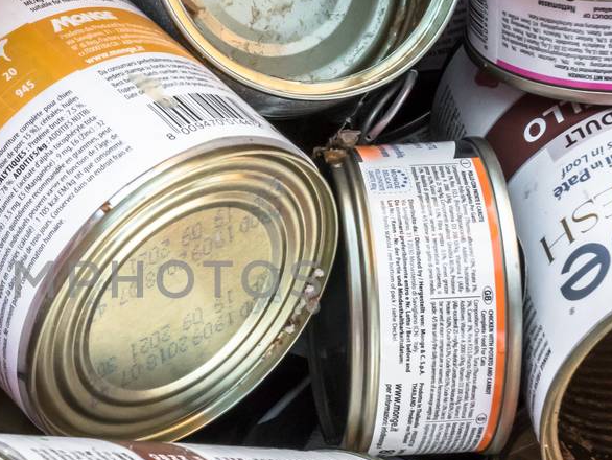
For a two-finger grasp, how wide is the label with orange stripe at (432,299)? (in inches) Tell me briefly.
About 1.1 inches.
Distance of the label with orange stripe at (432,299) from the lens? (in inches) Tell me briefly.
Depth: 16.9 inches.
